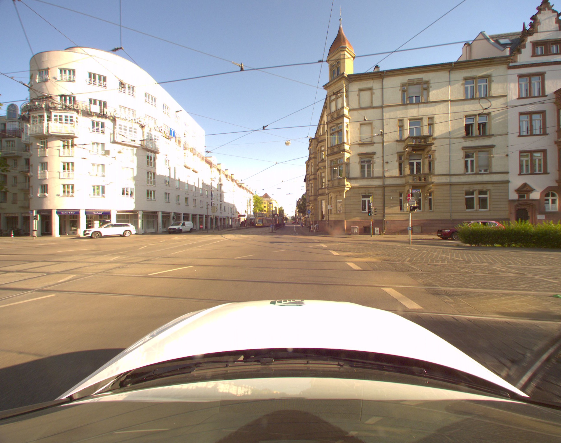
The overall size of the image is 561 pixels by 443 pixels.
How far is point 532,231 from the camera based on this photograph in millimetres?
11792

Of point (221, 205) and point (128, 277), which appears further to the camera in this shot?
point (221, 205)

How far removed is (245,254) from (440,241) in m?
16.2

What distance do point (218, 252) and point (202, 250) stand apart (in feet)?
5.17

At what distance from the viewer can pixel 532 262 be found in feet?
24.9

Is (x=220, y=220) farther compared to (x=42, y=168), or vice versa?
(x=220, y=220)

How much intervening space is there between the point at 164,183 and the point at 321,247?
31.6 m

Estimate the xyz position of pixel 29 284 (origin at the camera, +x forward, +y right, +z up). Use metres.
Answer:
(5.25, -6.37, -1.60)

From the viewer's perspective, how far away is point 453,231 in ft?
57.9

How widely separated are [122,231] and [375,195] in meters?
29.6

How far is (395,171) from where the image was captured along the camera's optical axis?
2288cm

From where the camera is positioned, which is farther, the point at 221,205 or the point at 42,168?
the point at 221,205

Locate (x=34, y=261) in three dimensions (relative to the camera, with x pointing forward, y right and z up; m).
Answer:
(8.68, -10.33, -1.67)

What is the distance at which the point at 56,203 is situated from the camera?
26.1 meters

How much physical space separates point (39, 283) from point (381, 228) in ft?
80.9

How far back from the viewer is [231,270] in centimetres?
667

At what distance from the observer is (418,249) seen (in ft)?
37.6

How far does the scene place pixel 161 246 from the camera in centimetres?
1339

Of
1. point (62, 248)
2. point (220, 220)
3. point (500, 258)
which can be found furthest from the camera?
point (220, 220)

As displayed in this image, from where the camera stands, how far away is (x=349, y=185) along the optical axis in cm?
2341

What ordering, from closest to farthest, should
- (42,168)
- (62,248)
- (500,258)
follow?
(500,258)
(62,248)
(42,168)

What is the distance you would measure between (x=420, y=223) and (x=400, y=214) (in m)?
2.18

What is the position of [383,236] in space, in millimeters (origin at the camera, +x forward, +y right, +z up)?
(21490, 10180, -1680)
